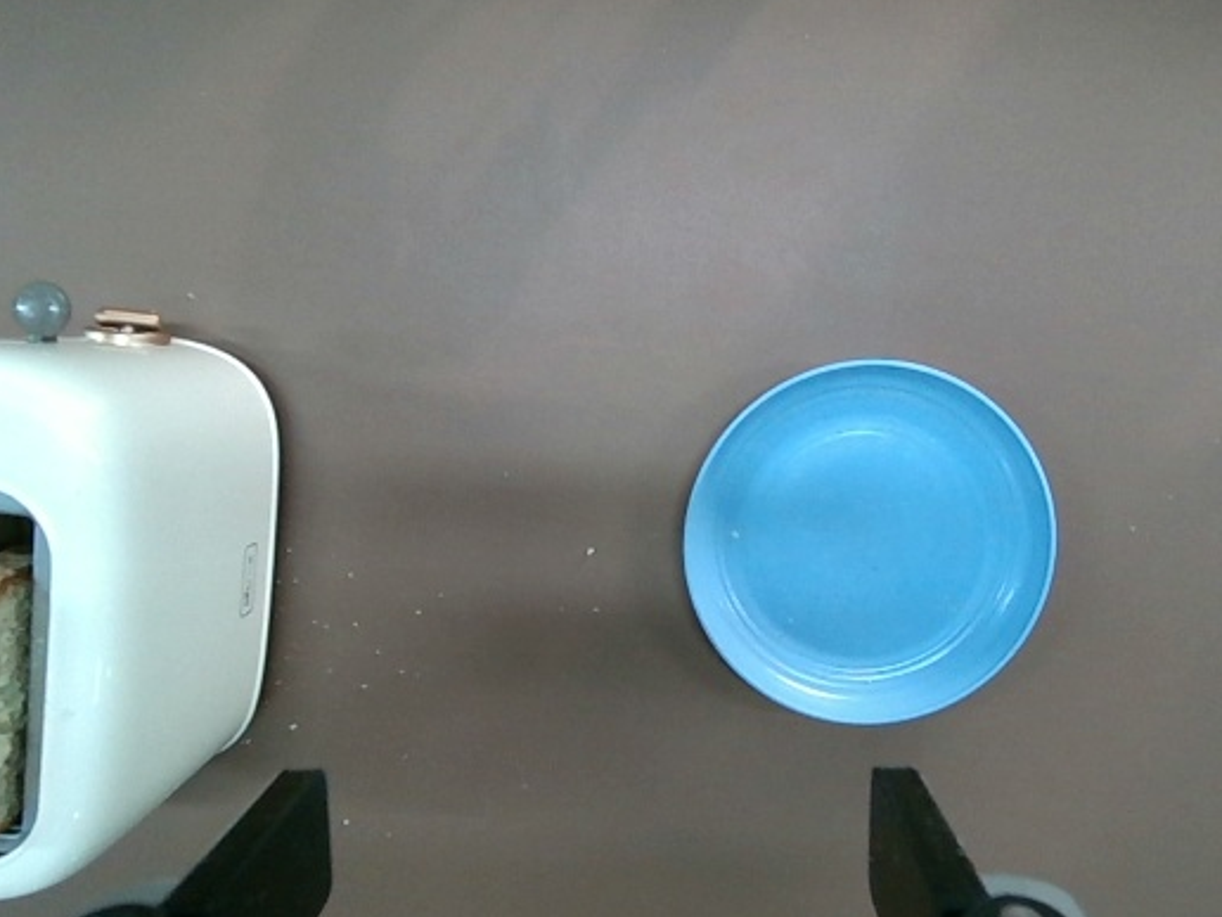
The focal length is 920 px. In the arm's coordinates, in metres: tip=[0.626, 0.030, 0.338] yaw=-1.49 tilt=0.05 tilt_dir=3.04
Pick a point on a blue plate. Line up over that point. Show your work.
Blue plate: pixel (870, 539)
Going straight down, the gripper lands at: (649, 467)
Error right in the picture ≈ 0.122 m
Error up in the picture ≈ -0.042 m
Picture right, in the arm's axes = (cos(yaw), sin(yaw)) = (cos(-1.49), sin(-1.49)) = (0.081, -0.997)
Picture up, in the arm's axes = (-sin(yaw), cos(yaw)) = (0.997, 0.081)
Move = error right × picture right + error up × picture up = 0.122 × (0.081, -0.997) + (-0.042) × (0.997, 0.081) = (-0.032, -0.125) m
New position = tip + move = (0.626, 0.030) + (-0.032, -0.125) = (0.594, -0.095) m
Distance to move = √((-0.032)² + (-0.125)²) = 0.129 m
Already lined up (within 0.02 m)? 0.129 ≥ 0.02, so no
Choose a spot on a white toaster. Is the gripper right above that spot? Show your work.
White toaster: pixel (112, 572)
Going straight down, the gripper lands at: (649, 467)
Error right in the picture ≈ -0.206 m
Error up in the picture ≈ -0.011 m
Picture right, in the arm's axes = (cos(yaw), sin(yaw)) = (cos(-1.49), sin(-1.49)) = (0.081, -0.997)
Picture up, in the arm's axes = (-sin(yaw), cos(yaw)) = (0.997, 0.081)
Move = error right × picture right + error up × picture up = -0.206 × (0.081, -0.997) + (-0.011) × (0.997, 0.081) = (-0.028, 0.204) m
New position = tip + move = (0.626, 0.030) + (-0.028, 0.204) = (0.598, 0.234) m
Distance to move = √((-0.028)² + 0.204²) = 0.206 m
Lined up (within 0.02 m)? 0.206 ≥ 0.02, so no
